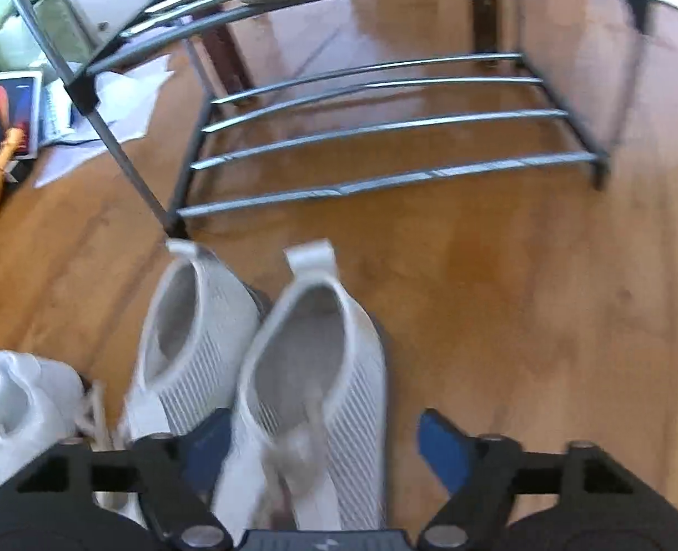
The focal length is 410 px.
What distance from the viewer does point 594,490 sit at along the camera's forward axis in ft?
0.213

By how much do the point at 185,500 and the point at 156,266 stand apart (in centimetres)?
33.3

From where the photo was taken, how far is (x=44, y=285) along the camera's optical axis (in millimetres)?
389

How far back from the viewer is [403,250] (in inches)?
12.64

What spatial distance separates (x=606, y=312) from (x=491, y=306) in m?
0.092

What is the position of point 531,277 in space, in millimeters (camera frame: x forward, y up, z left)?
(289, 1, -144)

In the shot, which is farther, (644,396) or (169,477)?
(644,396)

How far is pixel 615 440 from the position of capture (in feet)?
0.687

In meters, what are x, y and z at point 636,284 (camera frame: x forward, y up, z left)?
(0.267, -0.001, -0.234)

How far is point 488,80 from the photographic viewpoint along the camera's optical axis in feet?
1.438

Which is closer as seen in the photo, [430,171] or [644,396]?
[644,396]

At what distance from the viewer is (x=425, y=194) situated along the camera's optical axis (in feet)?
1.157

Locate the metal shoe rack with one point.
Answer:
[378, 146]

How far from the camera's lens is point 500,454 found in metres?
0.081

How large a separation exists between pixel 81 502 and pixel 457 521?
0.209 ft

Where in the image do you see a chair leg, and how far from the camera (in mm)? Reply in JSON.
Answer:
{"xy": [217, 40], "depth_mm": 475}

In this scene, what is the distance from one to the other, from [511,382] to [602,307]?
0.100m

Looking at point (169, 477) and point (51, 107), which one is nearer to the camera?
point (169, 477)

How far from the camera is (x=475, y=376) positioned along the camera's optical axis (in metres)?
0.252
